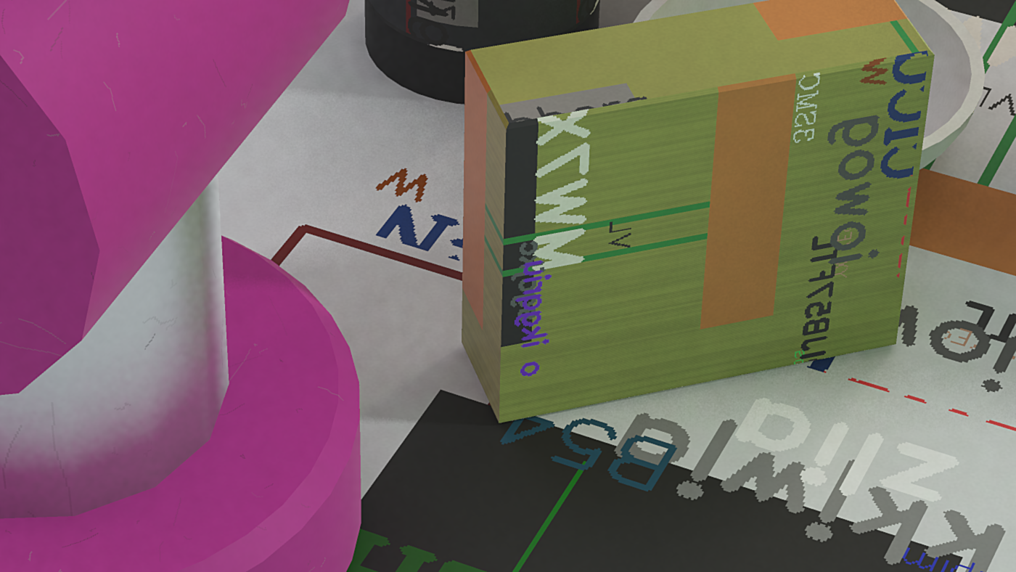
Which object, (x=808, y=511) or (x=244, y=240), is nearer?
(x=808, y=511)

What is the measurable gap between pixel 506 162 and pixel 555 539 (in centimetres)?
7.6

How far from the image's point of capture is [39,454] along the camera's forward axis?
538 mm

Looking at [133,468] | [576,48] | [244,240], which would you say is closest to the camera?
[133,468]

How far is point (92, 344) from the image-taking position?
526 millimetres

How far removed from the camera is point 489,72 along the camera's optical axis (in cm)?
58.6

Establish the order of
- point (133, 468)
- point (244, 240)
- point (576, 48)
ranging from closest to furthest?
1. point (133, 468)
2. point (576, 48)
3. point (244, 240)

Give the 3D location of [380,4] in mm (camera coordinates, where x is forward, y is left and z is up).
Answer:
(703, 29, 65)

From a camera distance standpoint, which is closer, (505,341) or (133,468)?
(133,468)

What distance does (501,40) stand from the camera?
0.69m

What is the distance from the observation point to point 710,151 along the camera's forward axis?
592mm

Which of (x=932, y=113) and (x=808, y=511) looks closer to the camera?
(x=808, y=511)

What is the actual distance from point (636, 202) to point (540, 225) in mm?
20

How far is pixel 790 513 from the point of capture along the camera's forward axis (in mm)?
603

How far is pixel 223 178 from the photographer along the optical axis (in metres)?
0.68

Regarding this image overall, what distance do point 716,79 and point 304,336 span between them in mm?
94

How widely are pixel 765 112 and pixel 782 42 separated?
1.5cm

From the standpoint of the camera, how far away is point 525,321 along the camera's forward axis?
60.5 centimetres

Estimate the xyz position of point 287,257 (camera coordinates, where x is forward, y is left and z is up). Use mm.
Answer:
(662, 48, 6)

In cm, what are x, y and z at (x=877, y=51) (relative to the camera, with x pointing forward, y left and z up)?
(59.4, -7.2, 4.6)

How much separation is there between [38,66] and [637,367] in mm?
197

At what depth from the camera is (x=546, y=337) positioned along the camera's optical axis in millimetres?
610

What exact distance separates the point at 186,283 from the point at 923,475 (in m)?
0.16
